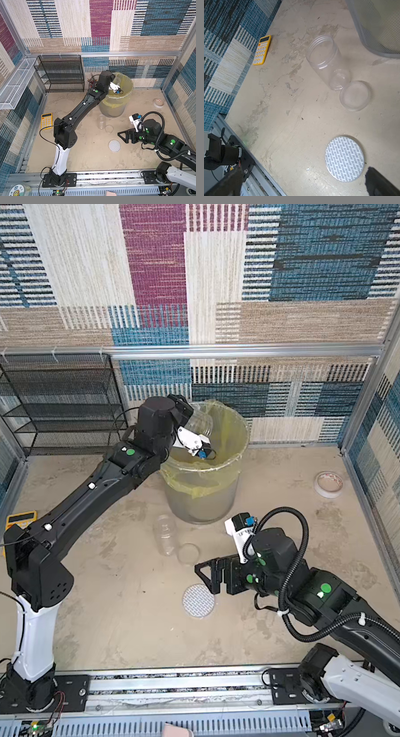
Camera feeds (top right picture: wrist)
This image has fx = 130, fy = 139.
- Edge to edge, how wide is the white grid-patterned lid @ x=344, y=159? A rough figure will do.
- about 8 cm
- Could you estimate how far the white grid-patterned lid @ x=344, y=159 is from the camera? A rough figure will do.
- about 27 cm
